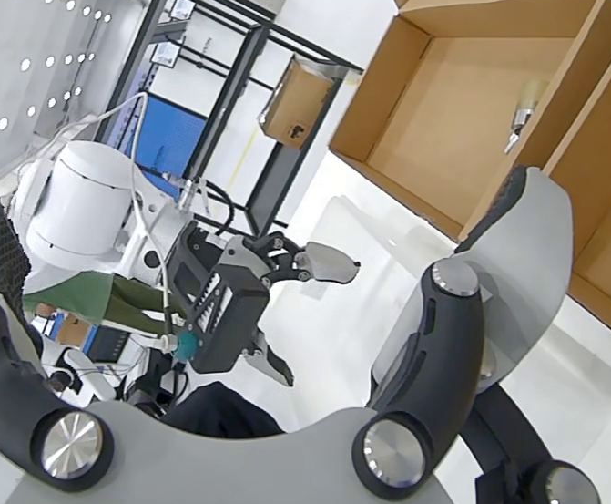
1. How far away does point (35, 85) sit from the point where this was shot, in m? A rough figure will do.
5.09 metres
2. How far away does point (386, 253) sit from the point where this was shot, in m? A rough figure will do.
0.56 metres
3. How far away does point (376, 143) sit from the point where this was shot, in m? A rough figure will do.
0.62 metres
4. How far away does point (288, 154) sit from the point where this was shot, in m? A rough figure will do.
1.52 metres
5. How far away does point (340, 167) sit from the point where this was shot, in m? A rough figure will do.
0.72 metres
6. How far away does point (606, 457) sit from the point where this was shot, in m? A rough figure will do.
0.31 metres
